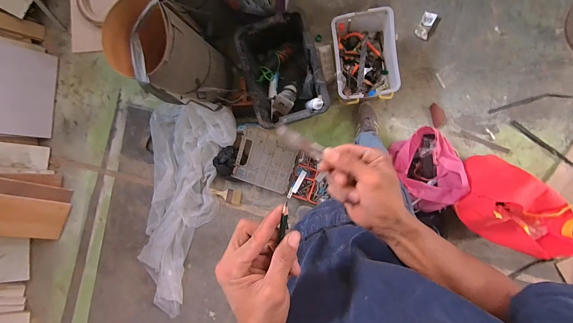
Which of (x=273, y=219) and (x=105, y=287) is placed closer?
(x=273, y=219)

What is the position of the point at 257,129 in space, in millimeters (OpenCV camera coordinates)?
(-146, -161, 1317)

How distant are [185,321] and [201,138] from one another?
103.1 cm

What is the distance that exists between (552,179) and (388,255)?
1296mm

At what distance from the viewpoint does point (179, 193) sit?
1.40 m

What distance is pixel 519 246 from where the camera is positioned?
3.158 ft

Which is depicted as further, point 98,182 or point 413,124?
point 98,182

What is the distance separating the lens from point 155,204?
4.665 ft

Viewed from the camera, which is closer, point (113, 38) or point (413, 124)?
point (113, 38)

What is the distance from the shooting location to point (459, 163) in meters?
1.09

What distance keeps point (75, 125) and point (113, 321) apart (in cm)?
118.2

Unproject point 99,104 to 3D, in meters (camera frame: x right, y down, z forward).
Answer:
(-1.049, -0.322, 1.455)

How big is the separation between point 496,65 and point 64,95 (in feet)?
7.24

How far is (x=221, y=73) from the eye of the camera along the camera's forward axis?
1.15 metres

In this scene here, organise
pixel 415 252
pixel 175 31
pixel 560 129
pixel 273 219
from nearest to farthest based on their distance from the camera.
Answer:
1. pixel 273 219
2. pixel 415 252
3. pixel 175 31
4. pixel 560 129

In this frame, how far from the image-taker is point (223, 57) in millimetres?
1279

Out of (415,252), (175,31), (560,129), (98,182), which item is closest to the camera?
(415,252)

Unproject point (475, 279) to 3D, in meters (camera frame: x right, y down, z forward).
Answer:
(0.230, 0.144, 0.316)

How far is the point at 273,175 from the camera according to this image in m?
1.33

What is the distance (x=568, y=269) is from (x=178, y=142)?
1916 millimetres

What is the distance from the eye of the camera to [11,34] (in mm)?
1310

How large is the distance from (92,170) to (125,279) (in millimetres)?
667

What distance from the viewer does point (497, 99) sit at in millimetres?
1176
